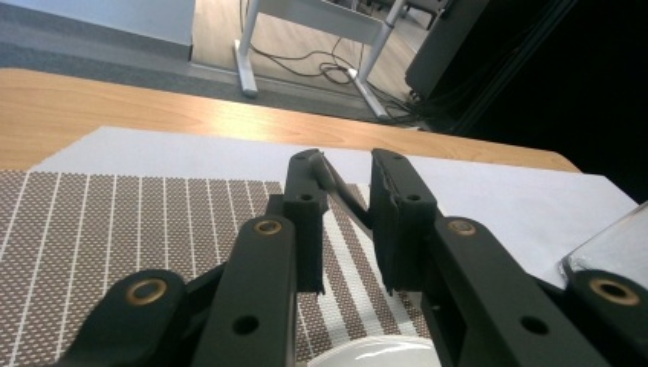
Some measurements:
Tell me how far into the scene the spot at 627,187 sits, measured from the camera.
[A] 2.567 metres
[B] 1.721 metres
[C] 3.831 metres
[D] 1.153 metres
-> D
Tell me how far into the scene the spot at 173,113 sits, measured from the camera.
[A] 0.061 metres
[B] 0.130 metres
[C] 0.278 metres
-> C
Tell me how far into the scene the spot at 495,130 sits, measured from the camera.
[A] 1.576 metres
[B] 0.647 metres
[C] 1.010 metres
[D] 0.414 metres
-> A
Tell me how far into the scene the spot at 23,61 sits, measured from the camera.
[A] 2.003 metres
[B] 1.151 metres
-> B
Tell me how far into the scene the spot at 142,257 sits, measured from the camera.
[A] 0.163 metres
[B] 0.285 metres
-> A
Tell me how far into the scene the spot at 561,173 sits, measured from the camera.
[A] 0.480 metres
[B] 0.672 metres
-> A
